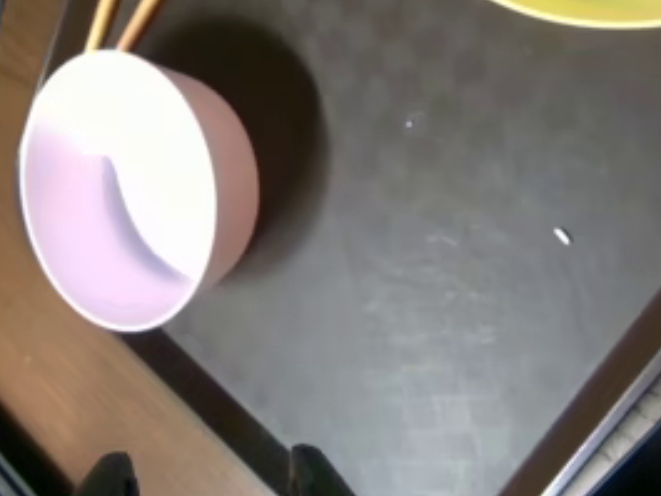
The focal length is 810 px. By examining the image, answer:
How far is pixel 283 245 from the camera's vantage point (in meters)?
0.349

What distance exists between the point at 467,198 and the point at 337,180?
0.177 ft

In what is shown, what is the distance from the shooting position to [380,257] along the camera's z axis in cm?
32.5

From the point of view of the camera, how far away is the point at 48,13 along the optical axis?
405mm

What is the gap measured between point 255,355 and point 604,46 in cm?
19.0

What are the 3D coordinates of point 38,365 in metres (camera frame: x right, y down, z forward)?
(-0.172, 0.069, 0.458)

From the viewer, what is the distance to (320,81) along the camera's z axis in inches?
12.82

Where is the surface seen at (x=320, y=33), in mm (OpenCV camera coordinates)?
(-5, -85, 322)

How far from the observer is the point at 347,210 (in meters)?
0.330

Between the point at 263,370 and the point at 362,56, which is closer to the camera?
the point at 362,56

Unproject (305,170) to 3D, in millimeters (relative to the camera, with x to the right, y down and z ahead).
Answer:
(-12, -32, 336)

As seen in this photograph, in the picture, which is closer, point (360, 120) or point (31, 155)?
point (360, 120)

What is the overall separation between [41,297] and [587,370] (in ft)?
0.969

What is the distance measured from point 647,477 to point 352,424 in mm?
110

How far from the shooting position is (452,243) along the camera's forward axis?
0.308 m

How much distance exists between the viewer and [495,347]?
0.307 meters

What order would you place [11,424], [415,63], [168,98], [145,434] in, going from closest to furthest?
1. [415,63]
2. [168,98]
3. [145,434]
4. [11,424]

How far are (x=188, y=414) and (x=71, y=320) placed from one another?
9.3 centimetres

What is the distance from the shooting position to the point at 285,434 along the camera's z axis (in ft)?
1.198

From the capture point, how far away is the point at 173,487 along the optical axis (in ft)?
1.357

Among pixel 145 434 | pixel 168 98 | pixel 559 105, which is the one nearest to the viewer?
pixel 559 105

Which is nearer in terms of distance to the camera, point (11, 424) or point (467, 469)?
point (467, 469)

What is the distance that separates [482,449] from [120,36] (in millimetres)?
245
